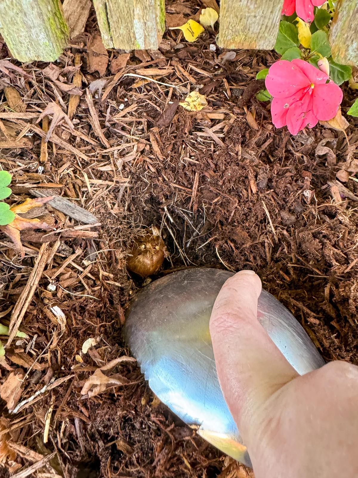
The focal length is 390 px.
camera-nearest of the pink impatiens flower at (301, 95) and the brown crocus bulb at (147, 254): pink impatiens flower
the dried brown leaf at (101, 383) depth value (mm): 214
breadth of the pink impatiens flower at (301, 95) (mm): 40
